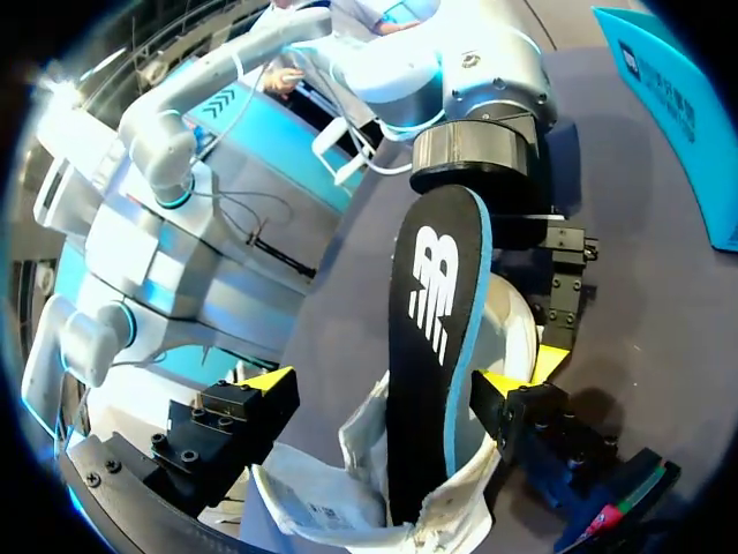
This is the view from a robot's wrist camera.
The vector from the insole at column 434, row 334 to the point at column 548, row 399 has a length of 6 centimetres.
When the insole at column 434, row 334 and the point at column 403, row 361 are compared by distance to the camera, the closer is the insole at column 434, row 334.
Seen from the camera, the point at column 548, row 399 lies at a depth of 6 centimetres.
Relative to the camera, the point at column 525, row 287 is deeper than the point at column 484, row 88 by 8 centimetres.
